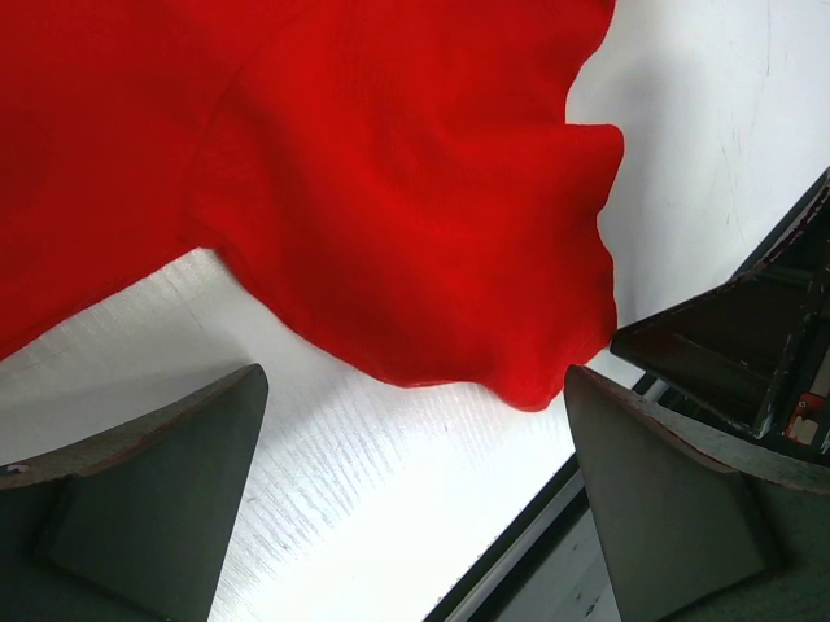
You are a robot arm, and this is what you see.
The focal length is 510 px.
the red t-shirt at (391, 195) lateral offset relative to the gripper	7 millimetres left
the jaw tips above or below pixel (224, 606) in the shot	above
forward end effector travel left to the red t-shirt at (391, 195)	50 millimetres
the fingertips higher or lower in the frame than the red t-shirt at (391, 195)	lower
